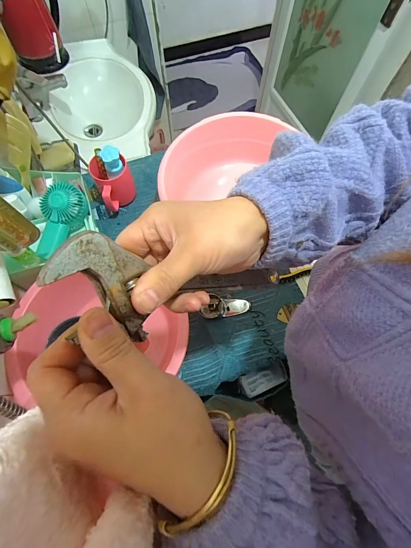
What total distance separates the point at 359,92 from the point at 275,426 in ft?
4.479

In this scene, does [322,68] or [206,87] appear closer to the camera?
[322,68]

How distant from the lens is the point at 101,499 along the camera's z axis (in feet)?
0.488

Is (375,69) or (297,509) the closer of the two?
(297,509)

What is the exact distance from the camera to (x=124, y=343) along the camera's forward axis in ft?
0.485

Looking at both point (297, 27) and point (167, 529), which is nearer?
point (167, 529)

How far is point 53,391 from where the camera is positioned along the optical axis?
0.135 meters

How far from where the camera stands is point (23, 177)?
0.564 meters

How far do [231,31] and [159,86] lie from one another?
4.127ft

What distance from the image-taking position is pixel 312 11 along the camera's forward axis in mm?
1073

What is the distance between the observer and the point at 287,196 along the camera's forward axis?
0.196 m

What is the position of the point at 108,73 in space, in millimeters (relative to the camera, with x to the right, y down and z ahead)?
(-320, -665, 898)

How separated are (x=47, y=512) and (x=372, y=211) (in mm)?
280

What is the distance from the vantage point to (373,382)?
179 mm

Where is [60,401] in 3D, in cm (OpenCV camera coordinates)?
(-7.1, 6.2, 13.2)

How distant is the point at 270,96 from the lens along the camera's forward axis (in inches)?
57.25

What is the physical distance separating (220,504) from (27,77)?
103.6 centimetres

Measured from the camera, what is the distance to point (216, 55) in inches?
81.00

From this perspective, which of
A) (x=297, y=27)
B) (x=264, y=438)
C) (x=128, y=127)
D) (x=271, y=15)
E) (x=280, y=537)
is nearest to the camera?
(x=280, y=537)

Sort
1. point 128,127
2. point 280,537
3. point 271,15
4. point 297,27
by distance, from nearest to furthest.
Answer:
point 280,537
point 128,127
point 297,27
point 271,15

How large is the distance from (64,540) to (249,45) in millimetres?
2722

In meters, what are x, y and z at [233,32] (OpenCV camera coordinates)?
(0.210, -1.786, 2.005)

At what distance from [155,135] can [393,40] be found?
99.4 centimetres
